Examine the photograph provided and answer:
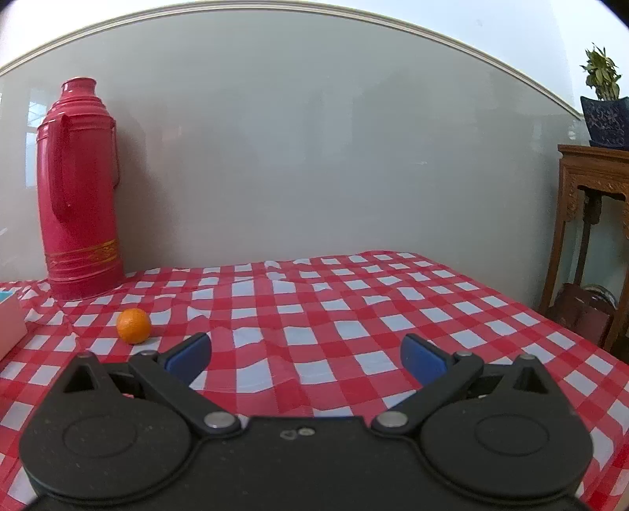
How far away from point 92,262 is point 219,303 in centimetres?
22.6

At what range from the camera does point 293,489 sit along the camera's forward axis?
0.125ft

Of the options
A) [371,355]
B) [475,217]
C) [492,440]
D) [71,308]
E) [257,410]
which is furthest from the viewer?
[475,217]

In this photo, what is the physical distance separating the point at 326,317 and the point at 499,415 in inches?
11.20

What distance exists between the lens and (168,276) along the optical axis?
1.502ft

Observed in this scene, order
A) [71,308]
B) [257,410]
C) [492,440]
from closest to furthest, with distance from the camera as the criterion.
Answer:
[492,440], [257,410], [71,308]

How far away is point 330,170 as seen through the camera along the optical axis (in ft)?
1.79

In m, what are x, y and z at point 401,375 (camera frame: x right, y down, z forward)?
(0.079, 0.092, 0.226)

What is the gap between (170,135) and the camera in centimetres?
45.9

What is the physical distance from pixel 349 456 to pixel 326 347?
9.13 inches

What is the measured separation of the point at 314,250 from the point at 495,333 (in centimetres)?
38.2

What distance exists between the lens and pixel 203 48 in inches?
16.63

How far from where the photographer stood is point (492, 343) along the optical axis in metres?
0.25

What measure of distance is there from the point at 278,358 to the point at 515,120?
0.89m

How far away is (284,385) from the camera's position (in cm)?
21.2

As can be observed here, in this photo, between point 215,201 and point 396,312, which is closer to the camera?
point 396,312

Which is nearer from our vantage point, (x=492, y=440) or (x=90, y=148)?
(x=492, y=440)

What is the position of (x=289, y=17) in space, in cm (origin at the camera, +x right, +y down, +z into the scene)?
(-3.8, -51.0, 43.7)

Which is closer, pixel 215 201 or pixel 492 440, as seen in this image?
pixel 492 440

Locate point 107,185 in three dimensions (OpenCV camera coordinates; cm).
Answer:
(-32.2, -13.1, 37.7)

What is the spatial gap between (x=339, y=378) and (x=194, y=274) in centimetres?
33.2

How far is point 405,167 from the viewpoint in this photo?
578 mm

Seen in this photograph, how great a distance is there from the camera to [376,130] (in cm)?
54.3
